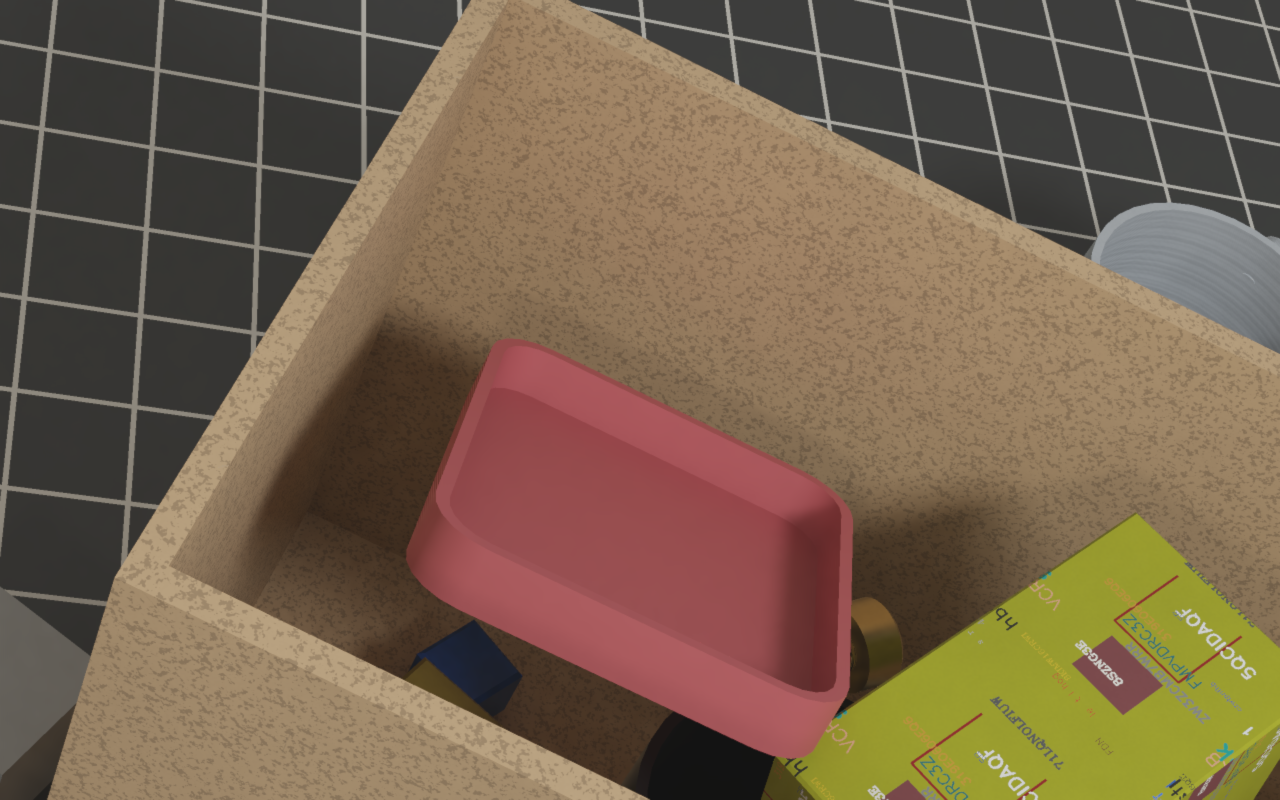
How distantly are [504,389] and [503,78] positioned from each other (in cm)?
7.6

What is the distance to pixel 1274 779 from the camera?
695 mm

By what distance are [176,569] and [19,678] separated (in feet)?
0.594

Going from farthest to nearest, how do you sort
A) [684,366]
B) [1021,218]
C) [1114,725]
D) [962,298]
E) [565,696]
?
[1021,218], [565,696], [684,366], [962,298], [1114,725]

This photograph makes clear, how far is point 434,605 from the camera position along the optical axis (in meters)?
0.743

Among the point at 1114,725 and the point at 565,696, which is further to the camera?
the point at 565,696

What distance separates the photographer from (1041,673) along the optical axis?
22.06 inches

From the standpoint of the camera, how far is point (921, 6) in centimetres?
99.3

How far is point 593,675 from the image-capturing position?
747 millimetres

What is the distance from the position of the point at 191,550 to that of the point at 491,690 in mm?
228

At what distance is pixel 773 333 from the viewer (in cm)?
63.7

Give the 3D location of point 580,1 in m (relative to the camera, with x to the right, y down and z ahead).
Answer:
(-0.022, -0.147, 0.929)

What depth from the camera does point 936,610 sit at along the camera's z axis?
691mm

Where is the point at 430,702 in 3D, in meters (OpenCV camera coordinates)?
(-0.039, 0.056, 0.464)

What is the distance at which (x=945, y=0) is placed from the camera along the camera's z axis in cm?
100.0

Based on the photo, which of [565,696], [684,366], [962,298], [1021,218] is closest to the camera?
[962,298]

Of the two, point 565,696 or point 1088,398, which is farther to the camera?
point 565,696

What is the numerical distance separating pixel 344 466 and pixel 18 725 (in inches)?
5.29

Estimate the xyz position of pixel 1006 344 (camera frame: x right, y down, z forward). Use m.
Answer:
(0.090, -0.014, 0.615)

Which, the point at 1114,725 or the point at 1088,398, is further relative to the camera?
the point at 1088,398

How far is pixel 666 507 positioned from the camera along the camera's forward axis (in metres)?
0.601

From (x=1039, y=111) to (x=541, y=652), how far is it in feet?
1.150

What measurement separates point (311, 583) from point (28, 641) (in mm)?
106
